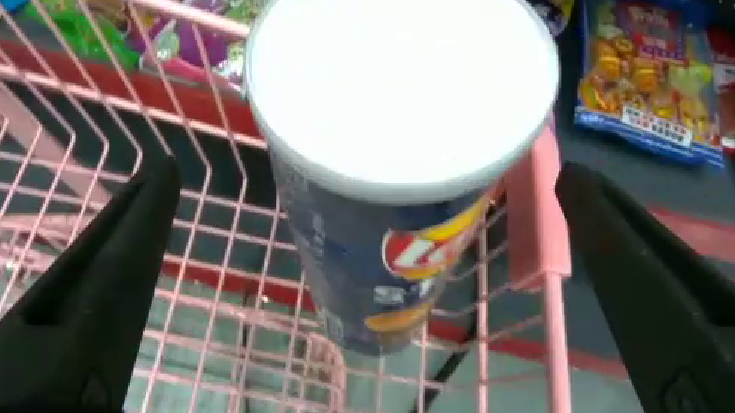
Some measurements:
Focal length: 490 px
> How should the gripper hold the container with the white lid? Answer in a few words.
Gently, around its sides.
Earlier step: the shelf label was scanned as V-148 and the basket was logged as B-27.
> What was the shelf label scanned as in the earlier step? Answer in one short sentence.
The shelf label was scanned as V-148.
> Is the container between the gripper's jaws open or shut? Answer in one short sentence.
It is shut with a white lid.
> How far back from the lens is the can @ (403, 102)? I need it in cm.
10.8 centimeters.
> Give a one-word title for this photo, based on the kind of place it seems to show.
Shop
